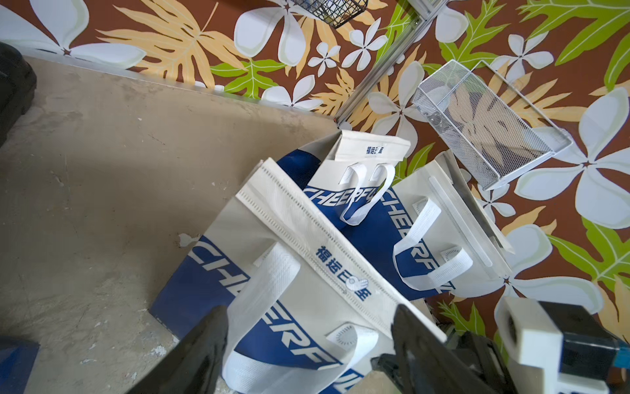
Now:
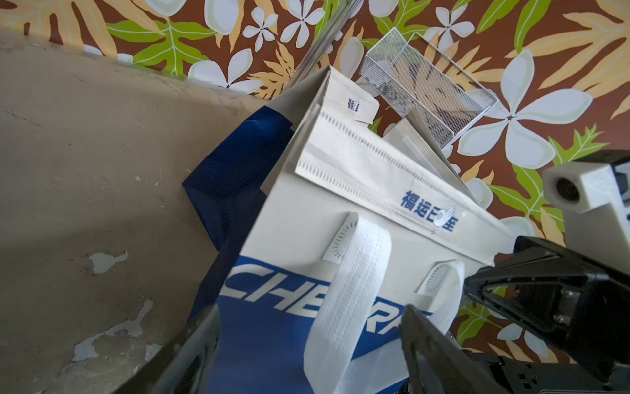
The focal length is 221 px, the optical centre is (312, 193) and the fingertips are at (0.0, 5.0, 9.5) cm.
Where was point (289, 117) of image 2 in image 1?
[318, 156]
